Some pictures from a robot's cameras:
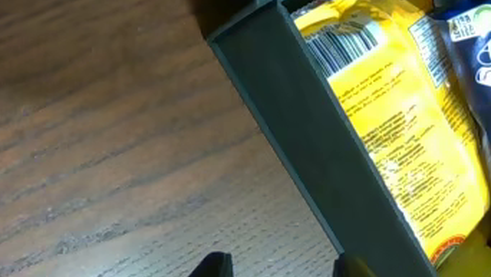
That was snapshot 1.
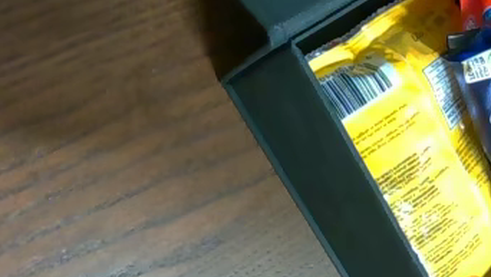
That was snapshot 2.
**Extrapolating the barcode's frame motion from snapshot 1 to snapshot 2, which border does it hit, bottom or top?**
bottom

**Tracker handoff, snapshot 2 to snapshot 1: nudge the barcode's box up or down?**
up

